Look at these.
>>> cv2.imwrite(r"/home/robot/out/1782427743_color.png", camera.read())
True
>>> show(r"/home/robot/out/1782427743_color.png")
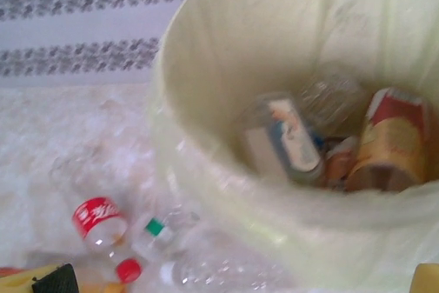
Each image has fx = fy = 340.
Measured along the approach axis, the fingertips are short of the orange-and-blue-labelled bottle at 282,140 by 23.9 centimetres.
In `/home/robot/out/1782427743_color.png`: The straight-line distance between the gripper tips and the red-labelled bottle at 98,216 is 43.1 centimetres.
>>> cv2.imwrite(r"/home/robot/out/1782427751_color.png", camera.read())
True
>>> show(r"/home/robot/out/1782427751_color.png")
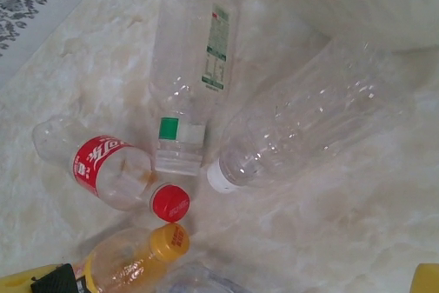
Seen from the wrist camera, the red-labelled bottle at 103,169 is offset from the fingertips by 12.8 centimetres left.
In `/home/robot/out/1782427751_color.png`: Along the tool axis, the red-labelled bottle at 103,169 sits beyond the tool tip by 21.0 centimetres.
